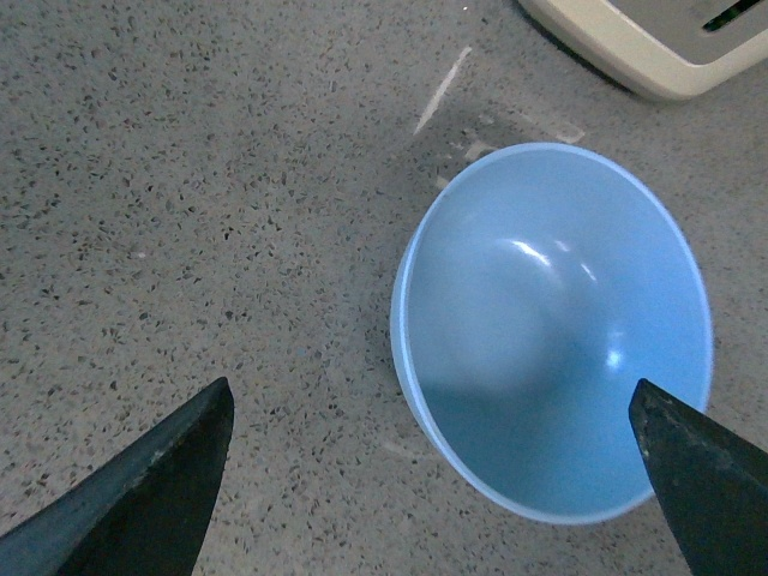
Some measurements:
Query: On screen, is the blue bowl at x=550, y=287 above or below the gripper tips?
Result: Above
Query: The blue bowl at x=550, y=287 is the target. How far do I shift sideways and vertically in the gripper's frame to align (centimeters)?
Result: 7.0 centimeters right / 4.0 centimeters down
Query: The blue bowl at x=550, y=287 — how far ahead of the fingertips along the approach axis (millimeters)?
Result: Approximately 120 millimeters
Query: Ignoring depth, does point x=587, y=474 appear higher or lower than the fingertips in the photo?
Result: Lower
